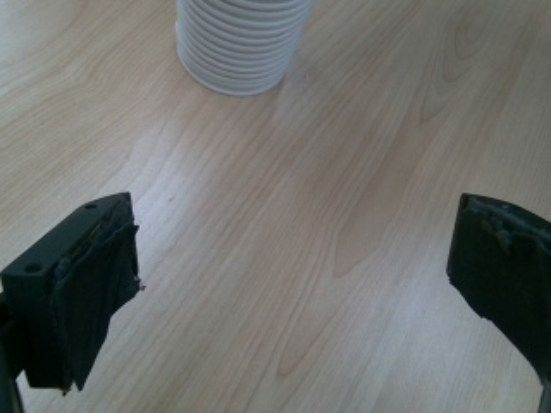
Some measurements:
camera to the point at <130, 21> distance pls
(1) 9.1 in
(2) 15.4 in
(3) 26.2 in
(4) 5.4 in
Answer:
(1) 9.1 in
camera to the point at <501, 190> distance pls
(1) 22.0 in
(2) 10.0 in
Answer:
(2) 10.0 in
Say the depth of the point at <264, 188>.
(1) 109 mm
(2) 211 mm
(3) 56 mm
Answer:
(2) 211 mm
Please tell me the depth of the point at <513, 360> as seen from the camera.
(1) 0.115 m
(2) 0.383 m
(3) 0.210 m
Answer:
(3) 0.210 m
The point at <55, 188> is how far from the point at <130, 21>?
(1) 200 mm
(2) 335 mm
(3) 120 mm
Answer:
(3) 120 mm
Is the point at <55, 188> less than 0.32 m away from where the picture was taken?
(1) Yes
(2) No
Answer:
(1) Yes
